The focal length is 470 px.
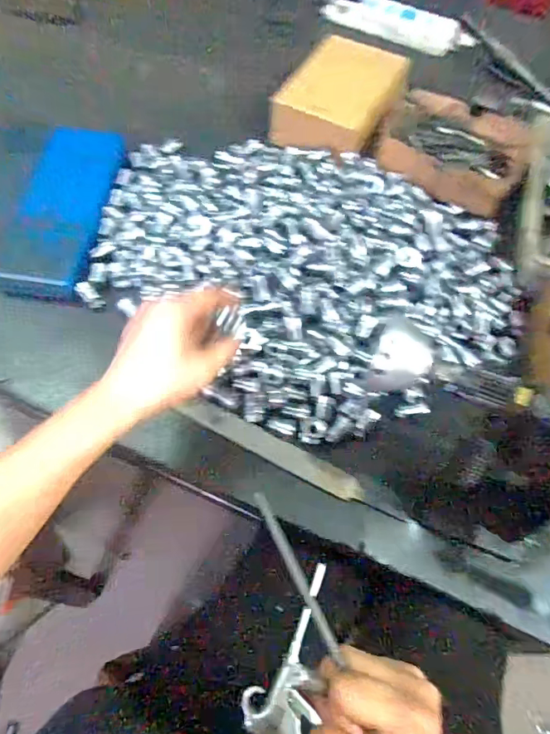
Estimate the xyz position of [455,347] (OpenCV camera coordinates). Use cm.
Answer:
(18.3, -1.9, 50.4)

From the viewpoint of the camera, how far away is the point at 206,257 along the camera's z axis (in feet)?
1.673

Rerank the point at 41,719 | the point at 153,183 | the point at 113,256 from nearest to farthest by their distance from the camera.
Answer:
1. the point at 41,719
2. the point at 113,256
3. the point at 153,183

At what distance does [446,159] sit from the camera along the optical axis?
25.52 inches

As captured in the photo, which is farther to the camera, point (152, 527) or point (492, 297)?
point (492, 297)

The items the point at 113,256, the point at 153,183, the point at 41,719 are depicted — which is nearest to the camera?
the point at 41,719

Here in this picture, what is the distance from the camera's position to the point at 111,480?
41.9 cm

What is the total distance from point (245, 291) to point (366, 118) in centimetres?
31.5

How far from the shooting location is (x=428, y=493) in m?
0.434

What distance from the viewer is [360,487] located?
1.395 feet

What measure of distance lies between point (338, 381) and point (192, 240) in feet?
0.729

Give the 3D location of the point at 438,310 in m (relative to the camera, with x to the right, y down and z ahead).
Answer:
(0.172, -0.058, 0.524)

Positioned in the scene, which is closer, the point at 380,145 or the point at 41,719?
the point at 41,719

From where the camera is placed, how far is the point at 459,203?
0.623m

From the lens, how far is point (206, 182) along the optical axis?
1.947 feet

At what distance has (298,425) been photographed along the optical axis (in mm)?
440

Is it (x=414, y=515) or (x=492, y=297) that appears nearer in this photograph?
(x=414, y=515)

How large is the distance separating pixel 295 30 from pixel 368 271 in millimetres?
565

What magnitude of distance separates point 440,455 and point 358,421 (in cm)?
8.2

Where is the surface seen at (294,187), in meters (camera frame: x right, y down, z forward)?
(0.022, -0.208, 0.580)

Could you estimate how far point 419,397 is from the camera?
1.540 ft

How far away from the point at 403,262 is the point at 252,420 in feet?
0.797

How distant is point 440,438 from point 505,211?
1.069 ft
